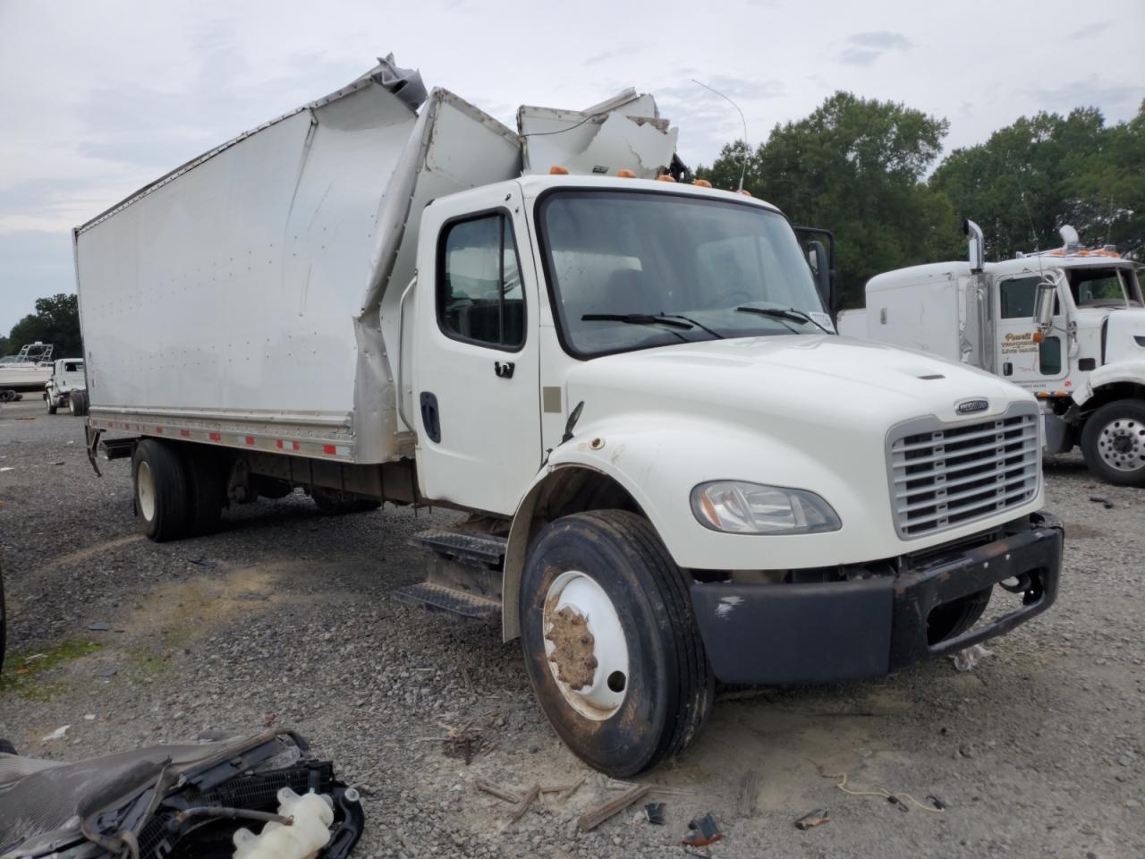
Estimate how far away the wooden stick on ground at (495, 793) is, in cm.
345.1
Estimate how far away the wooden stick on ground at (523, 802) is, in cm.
334.4
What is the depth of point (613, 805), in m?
3.254
